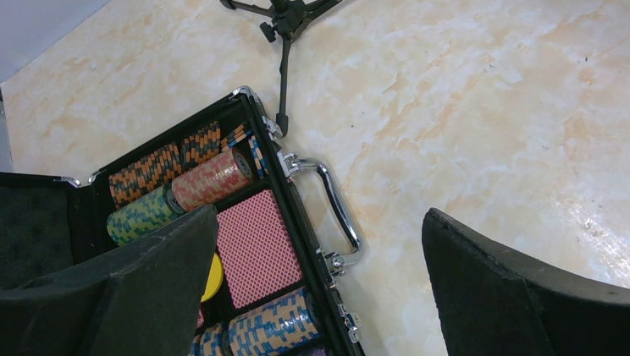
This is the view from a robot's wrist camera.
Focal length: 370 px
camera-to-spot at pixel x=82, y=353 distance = 67 mm
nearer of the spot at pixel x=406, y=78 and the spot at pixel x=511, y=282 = the spot at pixel x=511, y=282
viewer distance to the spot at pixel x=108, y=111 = 467 mm
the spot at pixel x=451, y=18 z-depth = 355 mm
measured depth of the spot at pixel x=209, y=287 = 323 mm
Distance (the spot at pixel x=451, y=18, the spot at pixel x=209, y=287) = 343 mm
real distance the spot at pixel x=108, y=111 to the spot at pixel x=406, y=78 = 373 mm
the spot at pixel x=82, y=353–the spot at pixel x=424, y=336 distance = 264 mm
